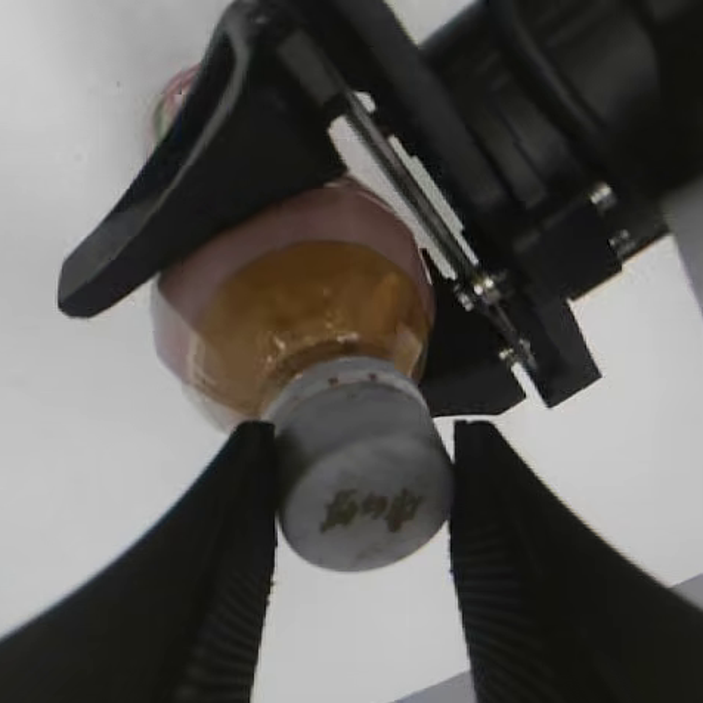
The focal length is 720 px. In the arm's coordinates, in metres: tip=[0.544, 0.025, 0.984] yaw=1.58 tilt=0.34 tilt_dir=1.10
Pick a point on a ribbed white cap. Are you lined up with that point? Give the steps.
Ribbed white cap: at (362, 477)
Where the gripper would land: (367, 479)
Offset right in the image ≈ -0.004 m
Offset up in the image ≈ 0.013 m
Image right, in the arm's axes = (cos(yaw), sin(yaw)) = (cos(1.58), sin(1.58)) = (-0.009, 1.000)
Image up, in the arm's axes = (-sin(yaw), cos(yaw)) = (-1.000, -0.009)
Move = offset right * image right + offset up * image up = -0.004 * (-0.009, 1.000) + 0.013 * (-1.000, -0.009) = (-0.013, -0.004) m
Target = tip + move = (0.544, 0.025) + (-0.013, -0.004) = (0.531, 0.021) m
Distance to move = sqrt((-0.013)^2 + (-0.004)^2) = 0.014 m
Lined up (within 0.02 m)? 0.014 < 0.02, so yes
